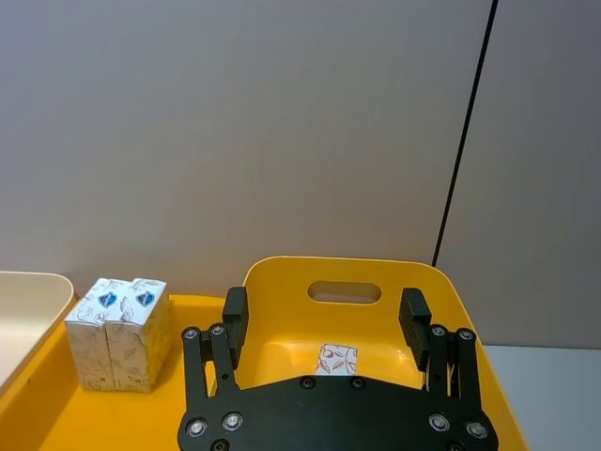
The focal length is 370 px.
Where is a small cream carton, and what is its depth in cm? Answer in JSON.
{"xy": [138, 328], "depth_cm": 32.5}
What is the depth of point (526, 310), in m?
0.41
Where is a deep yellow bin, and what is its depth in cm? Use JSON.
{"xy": [47, 413], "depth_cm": 33.5}
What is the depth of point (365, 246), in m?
0.38
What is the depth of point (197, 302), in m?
0.40
